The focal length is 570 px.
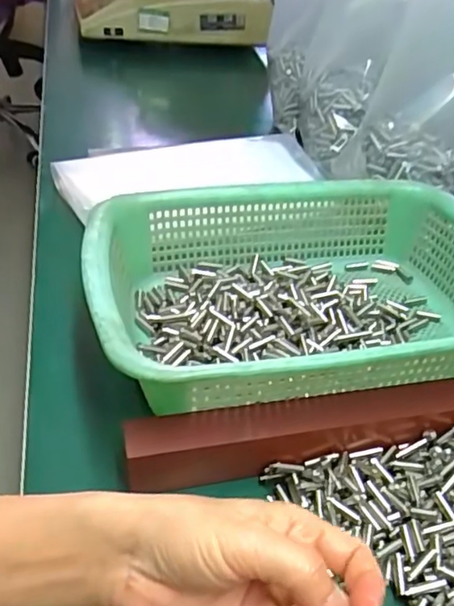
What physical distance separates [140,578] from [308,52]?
0.65m

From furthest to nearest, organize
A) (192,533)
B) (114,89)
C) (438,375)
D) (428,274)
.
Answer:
(114,89)
(428,274)
(438,375)
(192,533)

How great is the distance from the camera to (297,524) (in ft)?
0.81

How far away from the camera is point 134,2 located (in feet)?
3.16

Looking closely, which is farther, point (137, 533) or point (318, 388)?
point (318, 388)

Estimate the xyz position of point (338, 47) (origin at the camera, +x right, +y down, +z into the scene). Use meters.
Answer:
(0.125, -0.283, 0.654)

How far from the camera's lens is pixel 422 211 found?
0.49m

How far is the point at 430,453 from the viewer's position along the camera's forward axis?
333 millimetres

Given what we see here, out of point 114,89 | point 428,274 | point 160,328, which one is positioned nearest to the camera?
point 160,328

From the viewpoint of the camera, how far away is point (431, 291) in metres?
0.47

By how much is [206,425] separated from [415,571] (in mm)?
135

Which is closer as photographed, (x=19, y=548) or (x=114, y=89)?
(x=19, y=548)

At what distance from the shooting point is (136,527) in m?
0.24

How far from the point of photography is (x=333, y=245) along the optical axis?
1.665 ft

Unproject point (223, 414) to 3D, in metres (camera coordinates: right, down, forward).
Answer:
(-0.002, 0.064, 0.324)

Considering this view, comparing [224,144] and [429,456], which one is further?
[224,144]

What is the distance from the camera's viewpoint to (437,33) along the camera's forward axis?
511 mm

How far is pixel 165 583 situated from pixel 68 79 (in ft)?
3.07

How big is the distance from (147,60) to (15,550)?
933 millimetres

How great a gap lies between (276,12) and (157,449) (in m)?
0.64

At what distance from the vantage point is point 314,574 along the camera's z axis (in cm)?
21.1

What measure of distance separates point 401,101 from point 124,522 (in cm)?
47.7

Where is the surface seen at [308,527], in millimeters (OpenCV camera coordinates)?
(37, 102, 249)
